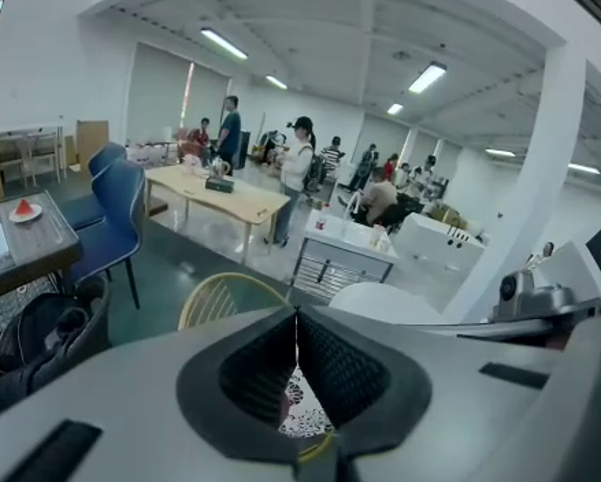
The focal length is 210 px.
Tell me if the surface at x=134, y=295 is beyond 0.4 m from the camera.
yes

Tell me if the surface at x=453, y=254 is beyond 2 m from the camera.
yes

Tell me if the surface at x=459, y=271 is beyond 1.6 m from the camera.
yes

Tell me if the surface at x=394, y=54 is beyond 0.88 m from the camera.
yes

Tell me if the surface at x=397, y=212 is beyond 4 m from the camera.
no

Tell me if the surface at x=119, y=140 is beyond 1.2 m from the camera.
yes

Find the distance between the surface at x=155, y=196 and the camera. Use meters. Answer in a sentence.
Along the camera's viewing axis, the surface at x=155, y=196 is 2.46 m out.

